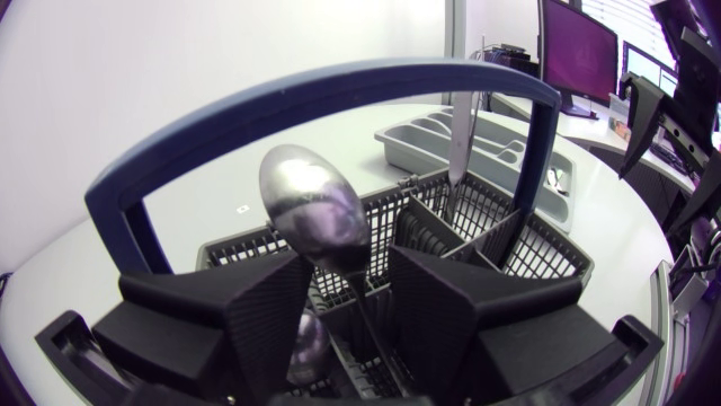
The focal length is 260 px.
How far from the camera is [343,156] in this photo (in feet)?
1.66

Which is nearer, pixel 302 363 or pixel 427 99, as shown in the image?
pixel 302 363

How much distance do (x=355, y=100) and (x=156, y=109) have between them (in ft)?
1.89

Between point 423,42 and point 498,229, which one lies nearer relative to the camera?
point 498,229

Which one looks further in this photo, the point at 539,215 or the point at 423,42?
the point at 423,42

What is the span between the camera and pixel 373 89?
0.07 metres

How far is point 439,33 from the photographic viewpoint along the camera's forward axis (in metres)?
1.03

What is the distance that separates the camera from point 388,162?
473mm

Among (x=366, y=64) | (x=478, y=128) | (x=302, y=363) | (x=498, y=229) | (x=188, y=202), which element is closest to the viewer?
(x=366, y=64)

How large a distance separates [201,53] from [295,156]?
55.8 cm

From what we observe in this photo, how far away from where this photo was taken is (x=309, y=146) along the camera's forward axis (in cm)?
55.8

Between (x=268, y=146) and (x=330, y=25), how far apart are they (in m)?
0.41

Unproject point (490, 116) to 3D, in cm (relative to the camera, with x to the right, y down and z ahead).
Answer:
(46.3, -22.1, 73.0)

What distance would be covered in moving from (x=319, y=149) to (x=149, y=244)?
465 mm

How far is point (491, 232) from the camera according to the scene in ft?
0.50

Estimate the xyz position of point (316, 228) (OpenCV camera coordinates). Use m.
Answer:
(-0.011, 0.015, 0.083)

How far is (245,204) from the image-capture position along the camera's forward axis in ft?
1.25

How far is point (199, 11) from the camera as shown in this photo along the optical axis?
1.326 feet

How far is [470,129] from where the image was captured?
0.19 meters

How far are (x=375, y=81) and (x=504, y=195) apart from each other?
0.539ft

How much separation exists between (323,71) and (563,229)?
34.5 centimetres

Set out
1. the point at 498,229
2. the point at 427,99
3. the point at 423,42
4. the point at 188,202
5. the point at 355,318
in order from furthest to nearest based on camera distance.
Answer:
the point at 427,99
the point at 423,42
the point at 188,202
the point at 498,229
the point at 355,318

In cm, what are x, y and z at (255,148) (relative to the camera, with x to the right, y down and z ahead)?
(-22.3, -8.3, 56.7)
